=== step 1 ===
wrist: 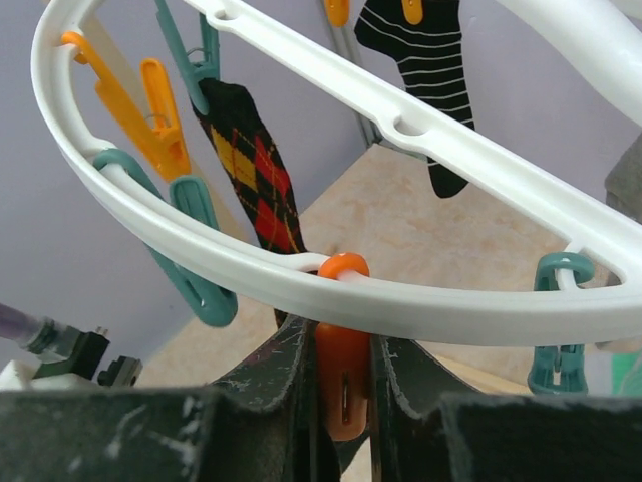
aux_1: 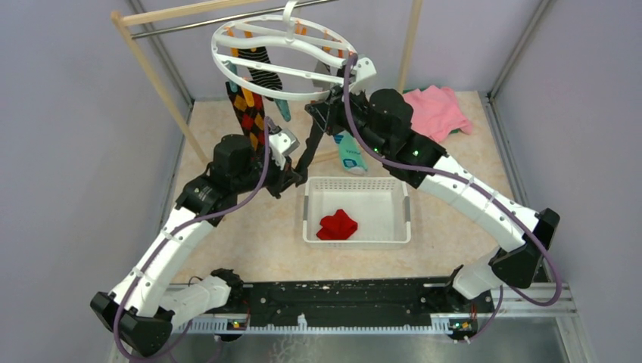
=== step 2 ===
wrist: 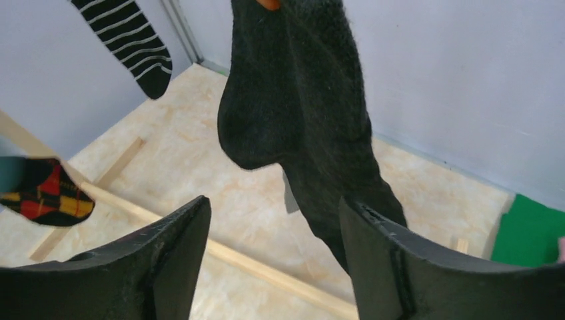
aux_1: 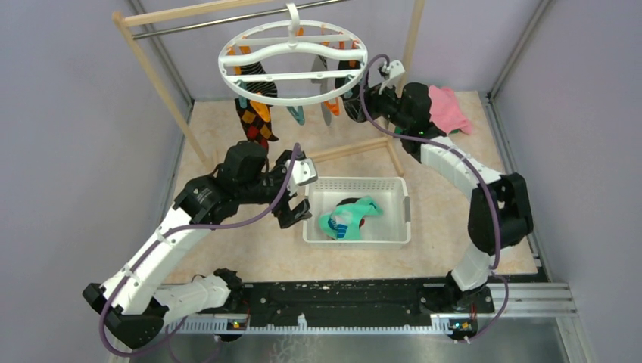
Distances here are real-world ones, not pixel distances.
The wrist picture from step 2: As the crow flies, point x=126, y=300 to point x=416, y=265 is 71 mm.
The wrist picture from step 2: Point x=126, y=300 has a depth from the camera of 69 mm.
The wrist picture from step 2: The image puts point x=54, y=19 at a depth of 547 mm.
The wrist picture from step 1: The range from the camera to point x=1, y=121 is 523 mm.
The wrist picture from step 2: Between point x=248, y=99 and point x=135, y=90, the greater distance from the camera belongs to point x=135, y=90.
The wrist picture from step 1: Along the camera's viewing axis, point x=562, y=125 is 568 mm out.
